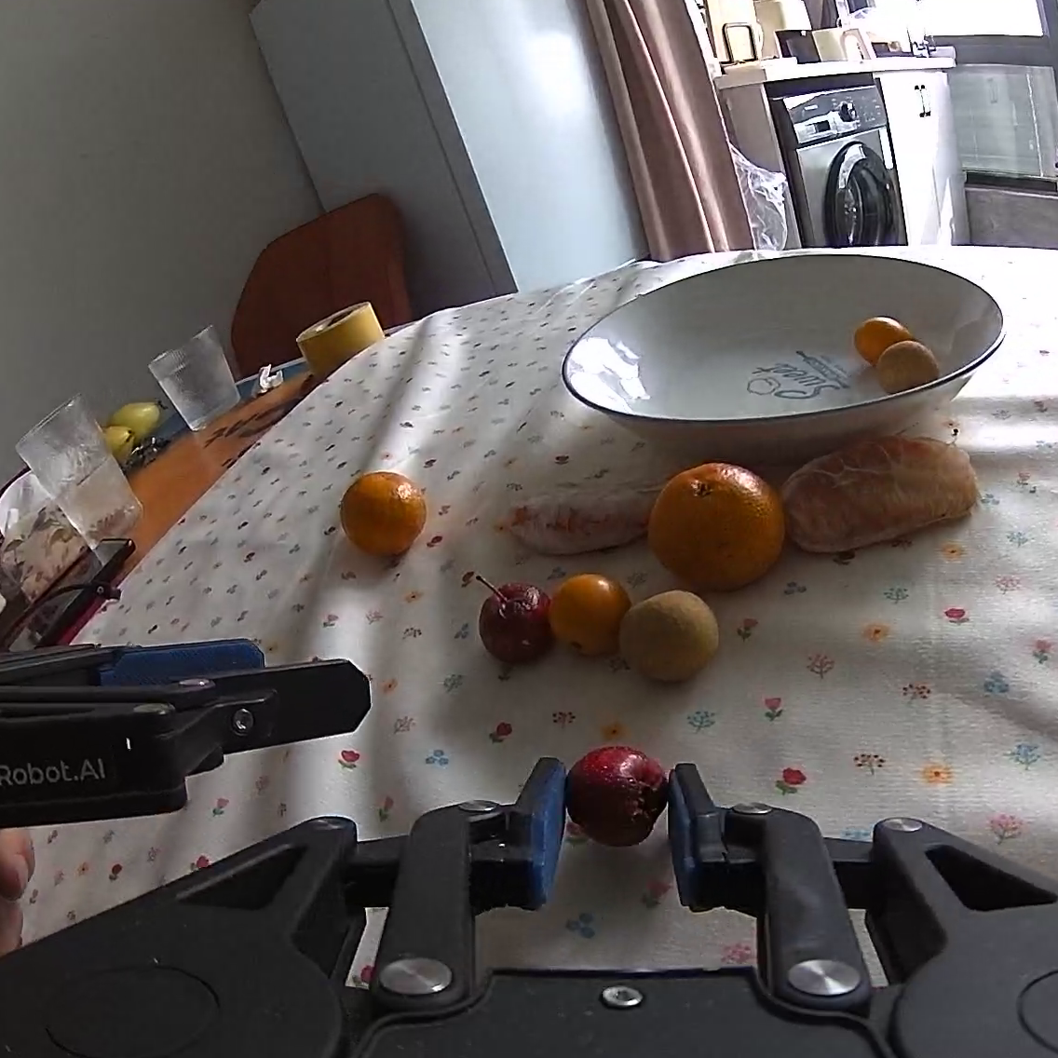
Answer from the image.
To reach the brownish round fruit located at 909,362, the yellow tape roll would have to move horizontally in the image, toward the right.
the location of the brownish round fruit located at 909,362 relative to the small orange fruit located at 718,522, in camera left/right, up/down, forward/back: 9.1 cm right, 7.7 cm up and 5.2 cm forward
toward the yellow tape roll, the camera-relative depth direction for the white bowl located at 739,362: farther
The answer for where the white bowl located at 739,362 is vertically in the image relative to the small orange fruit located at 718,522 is up.
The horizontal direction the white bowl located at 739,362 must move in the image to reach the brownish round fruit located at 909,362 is right.
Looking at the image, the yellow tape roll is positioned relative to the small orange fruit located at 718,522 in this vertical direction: up.
